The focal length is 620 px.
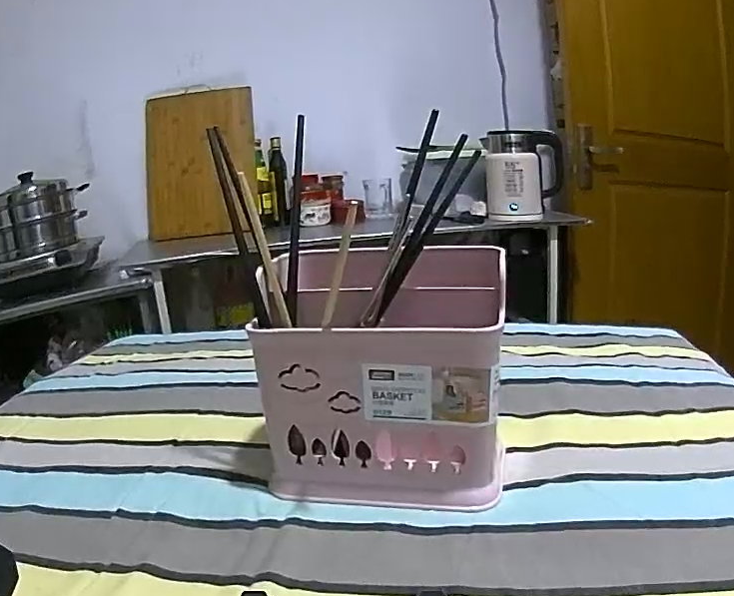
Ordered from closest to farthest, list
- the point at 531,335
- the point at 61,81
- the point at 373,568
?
the point at 373,568, the point at 531,335, the point at 61,81

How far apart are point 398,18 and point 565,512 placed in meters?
1.795

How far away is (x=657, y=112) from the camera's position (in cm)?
168.6

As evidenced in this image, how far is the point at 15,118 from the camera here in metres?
1.584

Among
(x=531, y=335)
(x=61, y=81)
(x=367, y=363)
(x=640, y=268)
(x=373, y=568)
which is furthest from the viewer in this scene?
(x=640, y=268)

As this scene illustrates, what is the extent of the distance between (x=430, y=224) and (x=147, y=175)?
60.99 inches

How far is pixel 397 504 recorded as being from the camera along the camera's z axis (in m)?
0.347

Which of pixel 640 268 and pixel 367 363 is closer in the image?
pixel 367 363

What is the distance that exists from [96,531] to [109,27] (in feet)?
5.642

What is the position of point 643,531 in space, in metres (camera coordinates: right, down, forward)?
(0.154, 0.119, 0.295)

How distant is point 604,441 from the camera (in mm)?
403

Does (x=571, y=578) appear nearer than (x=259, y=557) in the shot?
Yes

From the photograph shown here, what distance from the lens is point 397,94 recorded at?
6.070 feet

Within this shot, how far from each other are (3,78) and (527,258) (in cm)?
167.5

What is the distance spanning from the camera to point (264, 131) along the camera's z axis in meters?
1.782

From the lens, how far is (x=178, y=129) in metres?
1.687

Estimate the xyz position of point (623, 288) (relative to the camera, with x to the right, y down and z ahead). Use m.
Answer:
(0.774, -0.063, 1.768)

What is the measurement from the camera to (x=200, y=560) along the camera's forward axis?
0.304m

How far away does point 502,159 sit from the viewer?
4.970ft

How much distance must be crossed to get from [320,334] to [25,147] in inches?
66.19

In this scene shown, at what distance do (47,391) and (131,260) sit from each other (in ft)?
2.978

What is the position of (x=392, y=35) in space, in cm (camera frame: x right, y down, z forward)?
(8.6, -83.6, 181.2)

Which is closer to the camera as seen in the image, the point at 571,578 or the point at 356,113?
the point at 571,578
